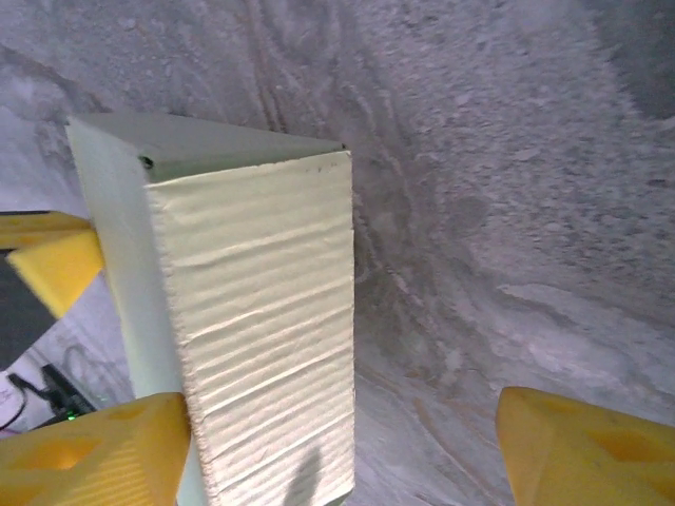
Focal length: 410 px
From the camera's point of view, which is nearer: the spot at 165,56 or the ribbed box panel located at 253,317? ribbed box panel located at 253,317
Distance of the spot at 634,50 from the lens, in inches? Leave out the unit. 3.5
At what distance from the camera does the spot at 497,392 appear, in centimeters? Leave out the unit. 13.5
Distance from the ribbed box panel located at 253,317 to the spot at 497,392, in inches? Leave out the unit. 3.5
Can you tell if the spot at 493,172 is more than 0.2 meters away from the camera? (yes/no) No
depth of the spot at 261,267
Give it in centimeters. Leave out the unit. 8.8
